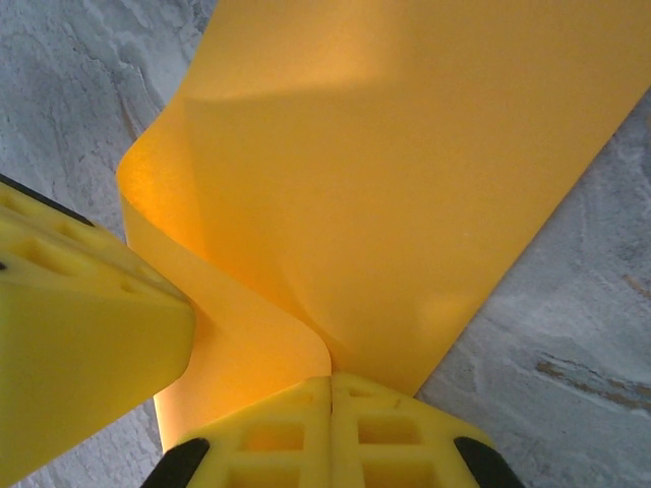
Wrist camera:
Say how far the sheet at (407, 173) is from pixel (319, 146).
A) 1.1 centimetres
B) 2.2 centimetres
B) 2.2 centimetres
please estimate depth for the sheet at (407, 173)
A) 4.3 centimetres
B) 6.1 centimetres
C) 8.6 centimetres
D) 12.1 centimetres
C) 8.6 centimetres
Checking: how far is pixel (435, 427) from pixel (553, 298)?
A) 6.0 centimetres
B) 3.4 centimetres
B) 3.4 centimetres
